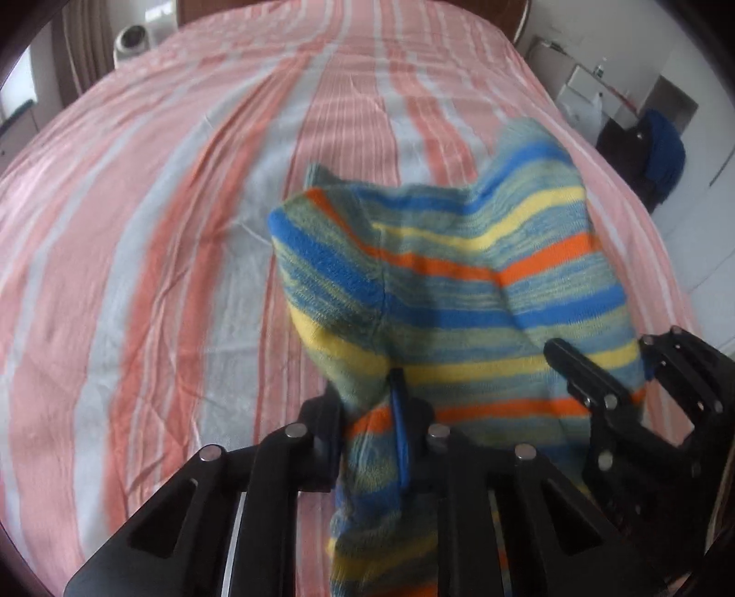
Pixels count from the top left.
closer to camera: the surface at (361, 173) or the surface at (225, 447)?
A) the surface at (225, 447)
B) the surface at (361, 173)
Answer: A)
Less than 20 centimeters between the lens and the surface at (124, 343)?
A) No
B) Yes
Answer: B)
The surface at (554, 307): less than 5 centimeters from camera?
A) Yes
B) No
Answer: B)
